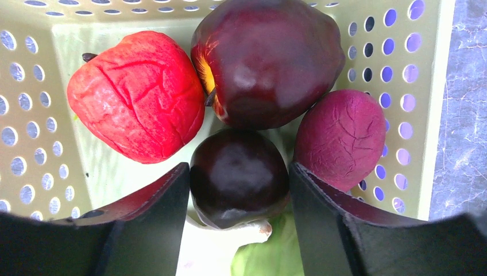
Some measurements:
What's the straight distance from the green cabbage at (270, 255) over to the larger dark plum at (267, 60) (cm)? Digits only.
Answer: 11.5
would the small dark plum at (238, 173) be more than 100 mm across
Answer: Nope.
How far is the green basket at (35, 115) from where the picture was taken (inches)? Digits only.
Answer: 5.2
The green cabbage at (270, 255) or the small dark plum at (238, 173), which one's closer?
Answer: small dark plum
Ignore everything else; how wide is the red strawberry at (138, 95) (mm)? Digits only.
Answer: 58
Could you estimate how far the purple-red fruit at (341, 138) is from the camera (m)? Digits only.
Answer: 0.125
